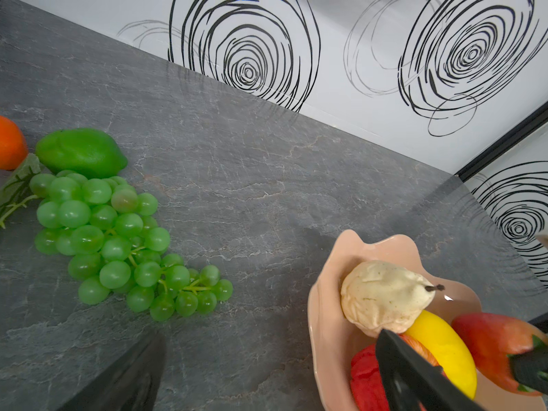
<question>If the arm jogs its gripper a bit to the right in the camera image, does that move it toward or away from the strawberry at (494, 341)?</question>
<answer>Toward</answer>
<question>If I tell you to grab whichever is farther right in the image, which do you take, the grapes at (116, 241) or the strawberry at (494, 341)?</question>
<answer>The strawberry</answer>
